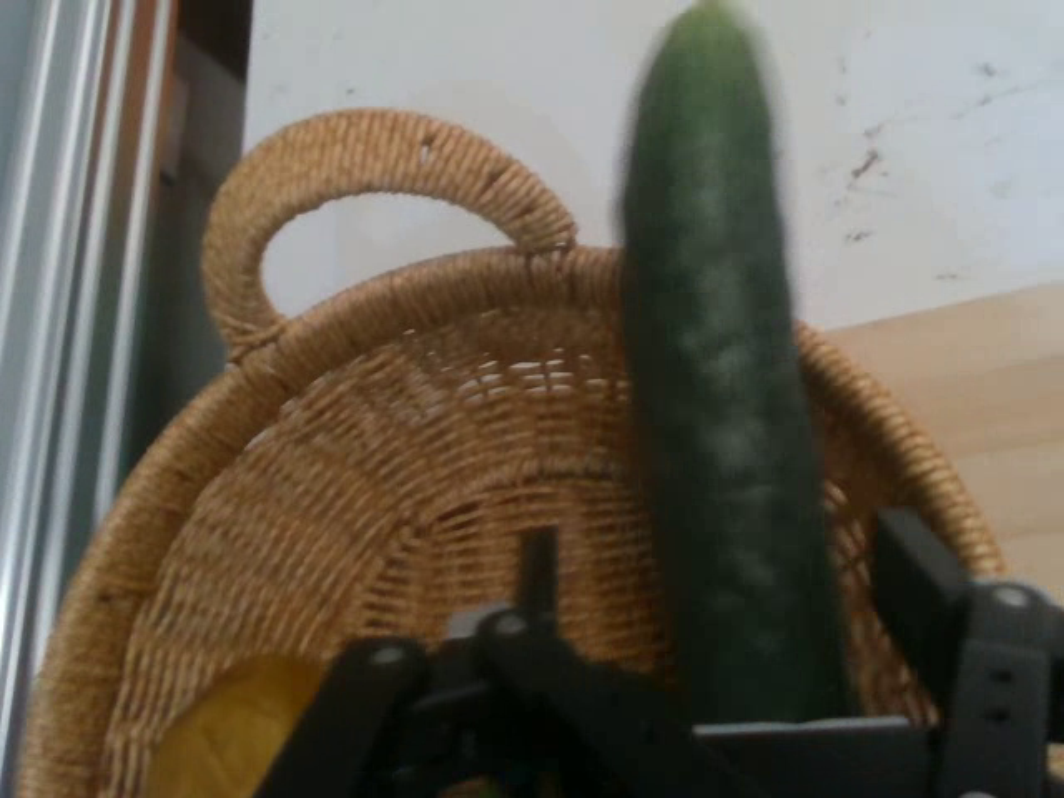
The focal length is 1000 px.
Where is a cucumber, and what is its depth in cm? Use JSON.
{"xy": [719, 398], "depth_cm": 23.0}
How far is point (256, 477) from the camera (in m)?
0.32
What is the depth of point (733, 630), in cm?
22.0
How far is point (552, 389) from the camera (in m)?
0.32
